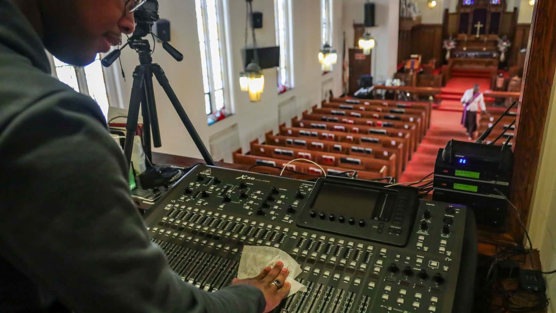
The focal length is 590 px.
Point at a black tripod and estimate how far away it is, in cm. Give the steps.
Pixel: (148, 100)
Endpoints: (134, 35), (161, 146)
Apparent size = √((161 - 134)² + (146 - 35)²) = 114 px
Real size ≈ 42.0 cm
Depth = focal length × real size / apparent size = 590 × 42.0 / 114 = 217.4 cm
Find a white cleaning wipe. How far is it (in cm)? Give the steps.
Pixel: (268, 259)
Endpoints: (241, 255), (306, 287)
Apparent size = √((306 - 241)² + (287 - 255)²) = 72 px
Real size ≈ 19.5 cm
Depth = focal length × real size / apparent size = 590 × 19.5 / 72 = 159.8 cm
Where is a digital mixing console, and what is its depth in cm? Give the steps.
Pixel: (317, 236)
Endpoints: (148, 214), (459, 261)
Apparent size = √((459 - 148)² + (261 - 214)²) = 315 px
Real size ≈ 88.2 cm
Depth = focal length × real size / apparent size = 590 × 88.2 / 315 = 165.2 cm
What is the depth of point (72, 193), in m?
1.029
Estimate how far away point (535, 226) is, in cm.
189.5
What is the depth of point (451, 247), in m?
1.571
